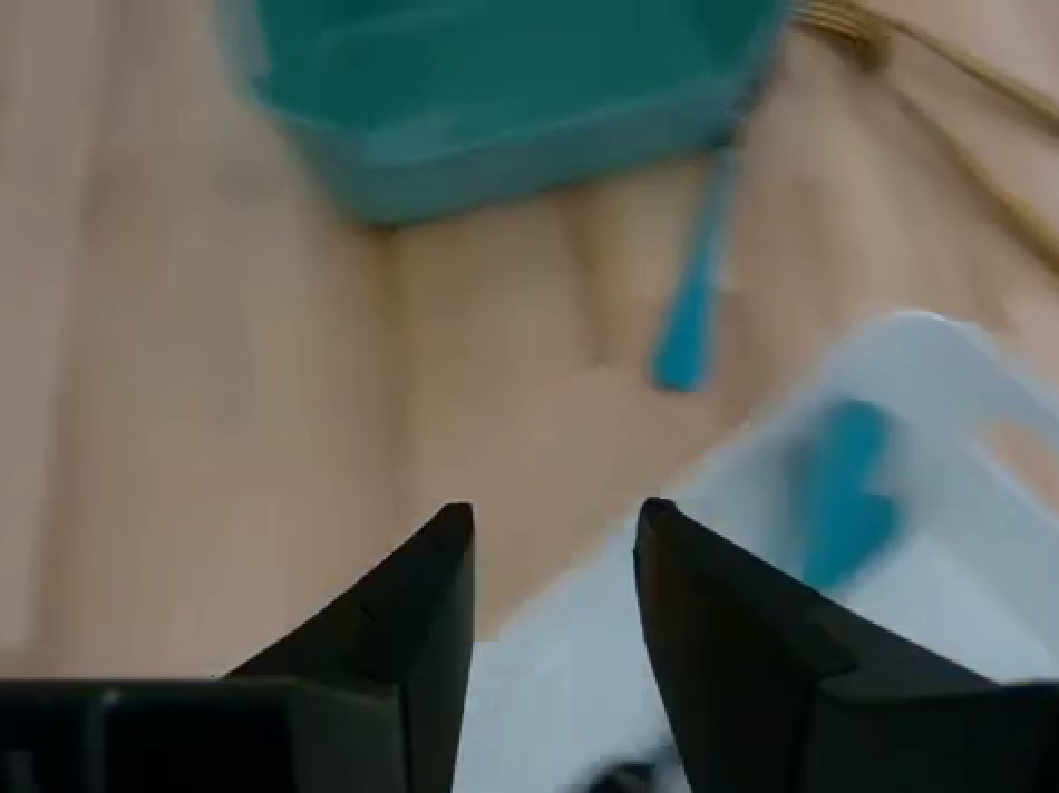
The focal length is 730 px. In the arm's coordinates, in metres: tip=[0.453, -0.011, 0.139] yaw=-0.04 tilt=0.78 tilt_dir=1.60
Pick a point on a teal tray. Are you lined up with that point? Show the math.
Teal tray: pixel (458, 103)
Going straight down, the gripper lands at: (559, 636)
Error right in the image ≈ -0.038 m
Error up in the image ≈ 0.227 m
Image right, in the arm's axes = (cos(yaw), sin(yaw)) = (cos(-0.04), sin(-0.04)) = (0.999, -0.040)
Image up, in the arm's axes = (-sin(yaw), cos(yaw)) = (0.040, 0.999)
Move = error right * image right + error up * image up = -0.038 * (0.999, -0.040) + 0.227 * (0.040, 0.999) = (-0.029, 0.228) m
Goal = tip + move = (0.453, -0.011) + (-0.029, 0.228) = (0.424, 0.217) m
Distance to move = sqrt((-0.029)^2 + 0.228^2) = 0.230 m
Lined up (within 0.02 m)? 0.230 >= 0.02, so no
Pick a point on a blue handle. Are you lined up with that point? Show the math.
Blue handle: pixel (681, 359)
Going straight down, the gripper lands at: (559, 636)
Error right in the image ≈ 0.049 m
Error up in the image ≈ 0.099 m
Image right, in the arm's axes = (cos(yaw), sin(yaw)) = (cos(-0.04), sin(-0.04)) = (0.999, -0.040)
Image up, in the arm's axes = (-sin(yaw), cos(yaw)) = (0.040, 0.999)
Move = error right * image right + error up * image up = 0.049 * (0.999, -0.040) + 0.099 * (0.040, 0.999) = (0.053, 0.097) m
Goal = tip + move = (0.453, -0.011) + (0.053, 0.097) = (0.506, 0.086) m
Distance to move = sqrt(0.053^2 + 0.097^2) = 0.111 m
Lined up (within 0.02 m)? 0.111 >= 0.02, so no
